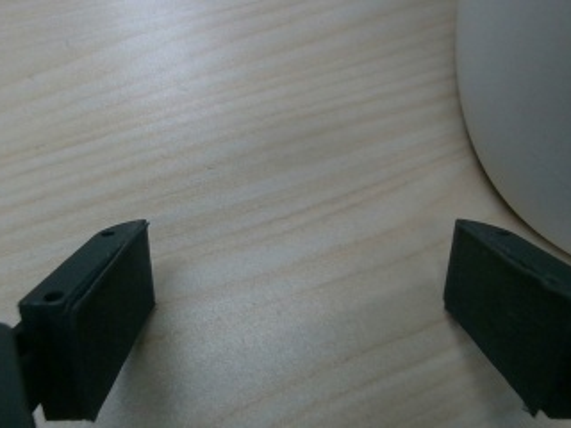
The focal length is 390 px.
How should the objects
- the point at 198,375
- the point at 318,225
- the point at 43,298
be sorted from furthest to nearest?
the point at 318,225, the point at 198,375, the point at 43,298

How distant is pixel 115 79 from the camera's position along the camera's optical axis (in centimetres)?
14.1

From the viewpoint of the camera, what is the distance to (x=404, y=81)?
14.8 cm

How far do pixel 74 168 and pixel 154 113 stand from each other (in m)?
0.033

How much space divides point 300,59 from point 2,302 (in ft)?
0.418

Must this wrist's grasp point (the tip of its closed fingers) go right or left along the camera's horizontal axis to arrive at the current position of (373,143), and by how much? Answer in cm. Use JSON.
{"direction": "right", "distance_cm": 2.5}

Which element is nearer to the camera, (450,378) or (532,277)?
(532,277)

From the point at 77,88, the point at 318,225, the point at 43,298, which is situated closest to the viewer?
the point at 43,298

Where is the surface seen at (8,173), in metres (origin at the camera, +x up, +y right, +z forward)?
(0.013, -0.089, 0.119)

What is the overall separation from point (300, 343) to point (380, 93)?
9.5cm

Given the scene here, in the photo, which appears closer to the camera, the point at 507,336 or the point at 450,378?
the point at 507,336

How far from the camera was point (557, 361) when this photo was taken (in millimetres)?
63

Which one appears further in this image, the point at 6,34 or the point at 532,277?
the point at 6,34

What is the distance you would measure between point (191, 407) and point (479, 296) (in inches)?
2.72

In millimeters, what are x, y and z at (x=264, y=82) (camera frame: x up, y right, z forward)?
(49, -8, 143)

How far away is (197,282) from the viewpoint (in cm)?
10.6

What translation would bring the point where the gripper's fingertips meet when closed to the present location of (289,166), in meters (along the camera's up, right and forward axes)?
(0.023, -0.004, 0.012)

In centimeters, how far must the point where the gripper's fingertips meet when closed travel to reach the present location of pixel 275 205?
1.4

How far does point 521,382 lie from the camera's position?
7.0 cm

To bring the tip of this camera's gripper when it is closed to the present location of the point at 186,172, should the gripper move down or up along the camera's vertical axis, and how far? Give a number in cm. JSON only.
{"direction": "up", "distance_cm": 2.1}

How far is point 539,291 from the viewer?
0.066 metres

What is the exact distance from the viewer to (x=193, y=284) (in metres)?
0.105

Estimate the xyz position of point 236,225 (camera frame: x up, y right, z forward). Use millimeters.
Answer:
(-3, -15, 115)

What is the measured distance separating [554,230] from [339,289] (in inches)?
2.61

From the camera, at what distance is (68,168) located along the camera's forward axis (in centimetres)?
12.1

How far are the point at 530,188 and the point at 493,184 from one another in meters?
0.011

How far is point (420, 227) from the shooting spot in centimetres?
11.8
